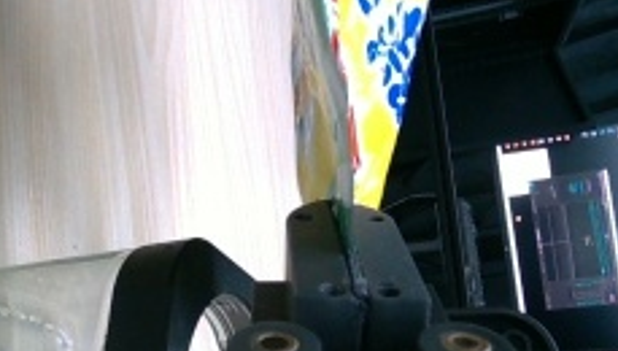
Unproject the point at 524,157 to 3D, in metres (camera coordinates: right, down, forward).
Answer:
(0.630, -0.049, 1.755)

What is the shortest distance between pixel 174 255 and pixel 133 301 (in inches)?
0.51

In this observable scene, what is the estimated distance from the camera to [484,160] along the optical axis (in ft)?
5.95

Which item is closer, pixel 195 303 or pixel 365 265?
pixel 365 265

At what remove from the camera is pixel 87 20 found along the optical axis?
0.25 metres

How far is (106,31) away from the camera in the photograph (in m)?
0.26

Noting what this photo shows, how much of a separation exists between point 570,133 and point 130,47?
1686 mm

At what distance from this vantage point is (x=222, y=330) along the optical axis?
0.549ft

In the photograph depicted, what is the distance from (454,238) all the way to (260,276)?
3.113 feet

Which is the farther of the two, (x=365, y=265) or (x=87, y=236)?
(x=87, y=236)

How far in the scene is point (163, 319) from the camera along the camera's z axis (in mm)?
115

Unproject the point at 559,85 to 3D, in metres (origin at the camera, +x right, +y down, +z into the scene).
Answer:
(0.803, -0.287, 1.939)

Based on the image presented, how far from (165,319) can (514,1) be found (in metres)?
2.13

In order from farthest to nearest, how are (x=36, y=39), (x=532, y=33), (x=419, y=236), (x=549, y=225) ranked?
(x=532, y=33), (x=419, y=236), (x=549, y=225), (x=36, y=39)

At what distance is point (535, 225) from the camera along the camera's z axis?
1731mm

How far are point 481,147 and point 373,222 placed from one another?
177.0 cm

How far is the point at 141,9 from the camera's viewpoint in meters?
0.30

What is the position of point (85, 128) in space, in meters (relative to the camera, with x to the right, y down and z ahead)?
(-0.091, -0.019, 0.235)

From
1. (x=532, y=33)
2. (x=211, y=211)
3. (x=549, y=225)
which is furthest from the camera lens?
(x=532, y=33)

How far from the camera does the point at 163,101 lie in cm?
30.7

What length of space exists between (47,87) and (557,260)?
1.72m

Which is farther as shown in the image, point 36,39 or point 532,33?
point 532,33

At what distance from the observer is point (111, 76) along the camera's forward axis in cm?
26.1
